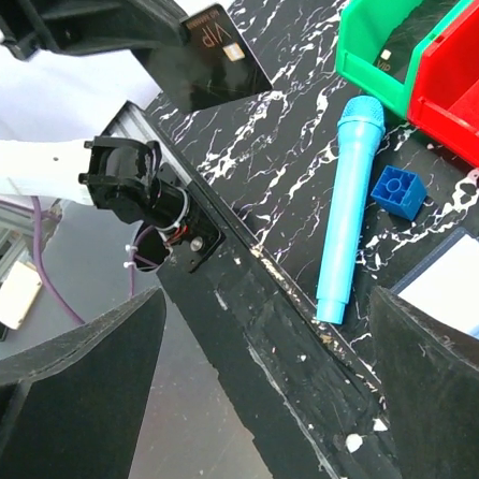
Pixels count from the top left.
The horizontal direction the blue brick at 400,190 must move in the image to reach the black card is left.
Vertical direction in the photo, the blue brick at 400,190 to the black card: up.
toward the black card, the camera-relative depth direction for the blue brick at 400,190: closer
